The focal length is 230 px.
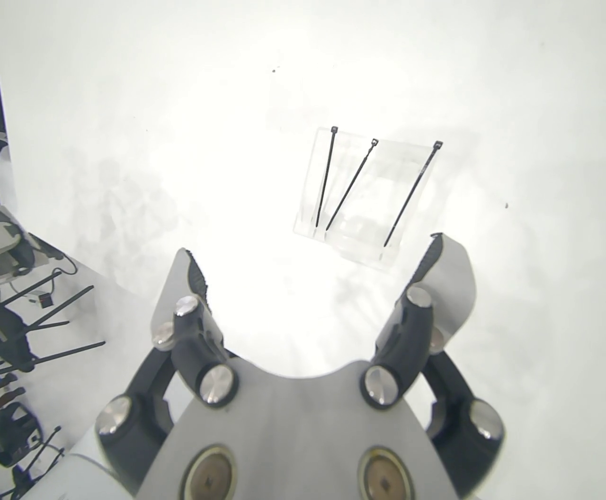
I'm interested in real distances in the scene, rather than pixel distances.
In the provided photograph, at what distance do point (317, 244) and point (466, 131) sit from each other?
161mm

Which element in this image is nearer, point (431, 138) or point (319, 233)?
point (431, 138)

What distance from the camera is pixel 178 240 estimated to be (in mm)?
304

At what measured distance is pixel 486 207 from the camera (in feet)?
0.59

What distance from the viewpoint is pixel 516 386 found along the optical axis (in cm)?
19.8

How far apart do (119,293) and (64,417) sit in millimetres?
2960

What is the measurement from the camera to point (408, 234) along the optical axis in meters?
0.20

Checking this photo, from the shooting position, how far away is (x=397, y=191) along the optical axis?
19.9cm

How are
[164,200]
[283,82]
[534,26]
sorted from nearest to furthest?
[534,26], [283,82], [164,200]

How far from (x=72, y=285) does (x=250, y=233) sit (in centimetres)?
258.9

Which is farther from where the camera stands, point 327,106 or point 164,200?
point 164,200

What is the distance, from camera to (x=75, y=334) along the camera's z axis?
2.04 metres

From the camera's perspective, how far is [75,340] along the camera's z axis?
6.837ft

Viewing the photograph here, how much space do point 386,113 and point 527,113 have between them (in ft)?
0.33

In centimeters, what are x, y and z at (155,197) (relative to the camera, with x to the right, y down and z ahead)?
(-21.9, -6.0, 30.4)

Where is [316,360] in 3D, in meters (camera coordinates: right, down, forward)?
(0.013, 0.151, 0.266)

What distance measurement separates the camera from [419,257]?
8.07 inches

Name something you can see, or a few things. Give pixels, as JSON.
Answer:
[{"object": "clear plastic holder", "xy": [379, 165]}]
